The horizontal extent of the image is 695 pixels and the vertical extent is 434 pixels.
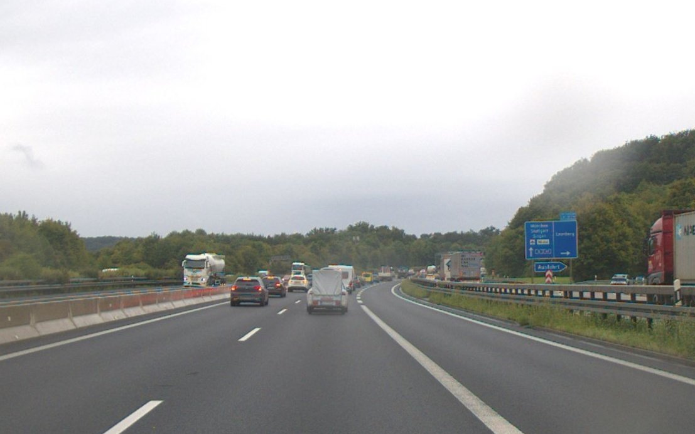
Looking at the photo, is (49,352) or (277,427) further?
(49,352)

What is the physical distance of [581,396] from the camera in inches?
516

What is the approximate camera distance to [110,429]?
1021 centimetres

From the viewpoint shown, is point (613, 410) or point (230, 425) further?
point (613, 410)

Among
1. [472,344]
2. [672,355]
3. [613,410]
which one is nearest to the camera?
[613,410]

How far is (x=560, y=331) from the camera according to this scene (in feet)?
96.6

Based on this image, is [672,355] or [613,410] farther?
[672,355]

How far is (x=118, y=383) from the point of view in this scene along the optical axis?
48.4ft

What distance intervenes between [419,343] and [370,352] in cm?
368

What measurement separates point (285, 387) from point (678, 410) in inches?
209

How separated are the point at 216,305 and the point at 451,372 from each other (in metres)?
36.7

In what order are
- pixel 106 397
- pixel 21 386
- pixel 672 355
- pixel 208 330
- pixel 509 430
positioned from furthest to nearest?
pixel 208 330, pixel 672 355, pixel 21 386, pixel 106 397, pixel 509 430

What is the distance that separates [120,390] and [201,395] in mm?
1250

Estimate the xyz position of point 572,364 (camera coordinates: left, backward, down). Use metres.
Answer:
(-4.08, -18.24, 2.55)

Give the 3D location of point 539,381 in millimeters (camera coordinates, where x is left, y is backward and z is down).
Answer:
(-2909, -15217, 2368)

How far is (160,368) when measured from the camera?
17.2 m

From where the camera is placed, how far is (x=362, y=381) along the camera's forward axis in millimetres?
14854

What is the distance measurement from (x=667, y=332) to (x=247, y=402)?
12.5 m

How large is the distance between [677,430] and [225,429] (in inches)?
182

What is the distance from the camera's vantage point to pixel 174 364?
17.7 metres

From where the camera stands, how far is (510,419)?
36.2 feet

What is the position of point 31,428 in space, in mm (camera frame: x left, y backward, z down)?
(3188, -10168, 2036)

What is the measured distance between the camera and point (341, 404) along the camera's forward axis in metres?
12.1
